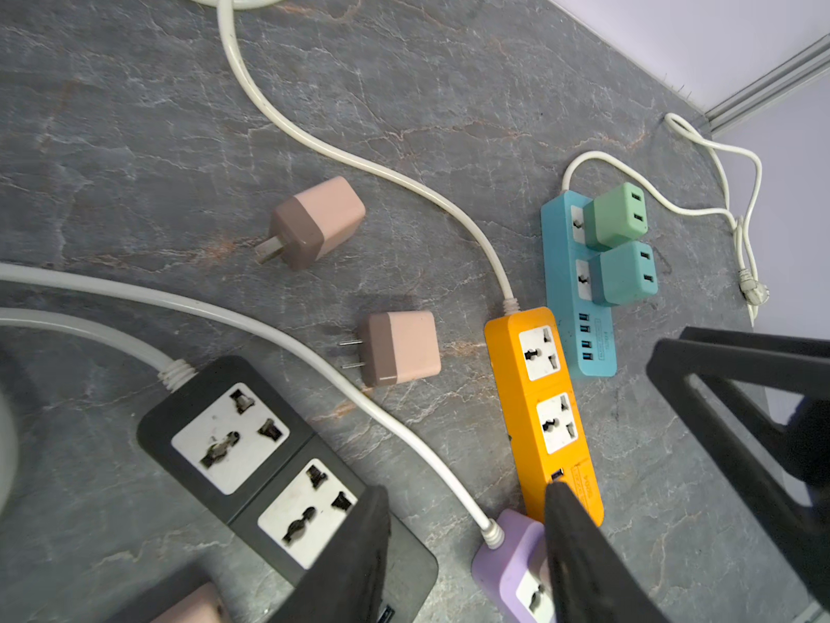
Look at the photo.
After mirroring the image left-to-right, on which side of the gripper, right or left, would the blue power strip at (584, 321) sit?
Left
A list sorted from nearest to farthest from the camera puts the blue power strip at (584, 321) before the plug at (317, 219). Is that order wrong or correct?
Wrong
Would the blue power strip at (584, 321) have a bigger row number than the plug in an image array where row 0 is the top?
Yes
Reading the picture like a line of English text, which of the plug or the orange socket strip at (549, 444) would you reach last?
The orange socket strip
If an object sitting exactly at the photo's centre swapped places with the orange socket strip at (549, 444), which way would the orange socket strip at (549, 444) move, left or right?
Left
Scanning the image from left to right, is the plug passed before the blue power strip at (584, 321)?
Yes
